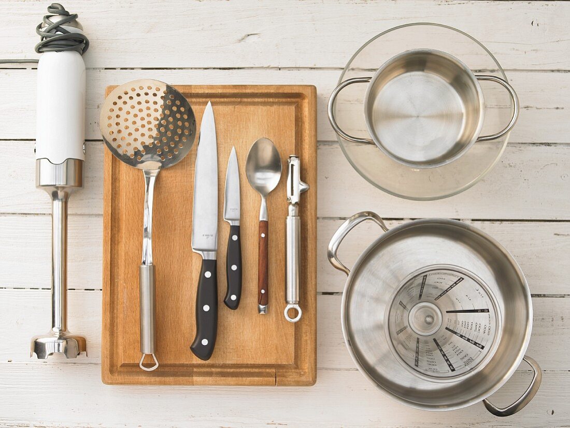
Query: How far away does the immersion blender near [58, 154] sit from the point where this was shot (cm)? No need to be exact.
Result: It's 75 cm away.
Query: How far does the point at [383, 220] lie from the point of view of this shot (cm)? No need to be exact.
Result: Approximately 79 cm.
Query: What distance is the serving spoon near [262, 184] from the camera at (cm)? No need to be exact.
Result: Roughly 76 cm from the viewpoint.
Query: I'd like the distance from the camera to the stainless steel pot near [436, 314]. (in cm) No need to be exact.
Result: Approximately 73 cm.
Query: What's the z-distance of the blender metal shaft near [59, 196] from the camera (cm)? No need to be exact.
Result: About 76 cm from the camera.
Query: If I'm looking through this camera, how far away is the point at [134, 61] (cm)? No need to be exact.
Result: Somewhere near 80 cm.
